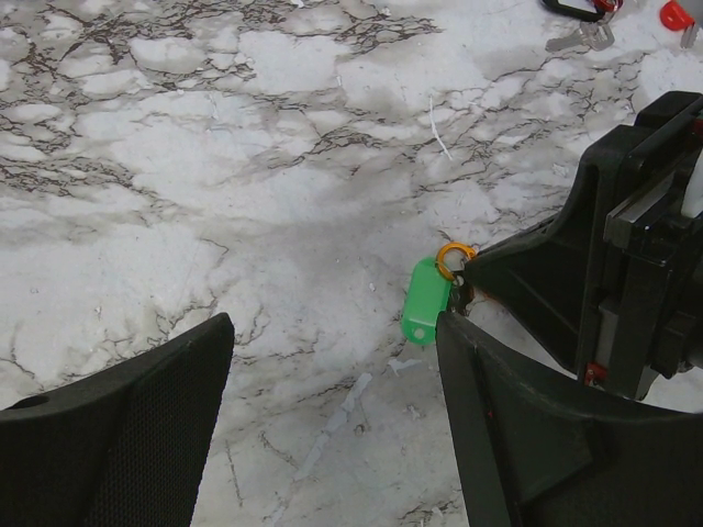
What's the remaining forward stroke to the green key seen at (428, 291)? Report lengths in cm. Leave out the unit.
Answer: 5.9
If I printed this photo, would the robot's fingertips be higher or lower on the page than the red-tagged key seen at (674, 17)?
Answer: lower
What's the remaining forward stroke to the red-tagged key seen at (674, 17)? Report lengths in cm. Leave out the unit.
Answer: 24.8
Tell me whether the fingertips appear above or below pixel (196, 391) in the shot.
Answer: above
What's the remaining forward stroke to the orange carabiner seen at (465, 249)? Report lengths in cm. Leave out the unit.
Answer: 8.3
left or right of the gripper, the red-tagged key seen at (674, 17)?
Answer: right
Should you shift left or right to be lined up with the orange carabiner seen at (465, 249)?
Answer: right
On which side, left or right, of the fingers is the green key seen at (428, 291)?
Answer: right
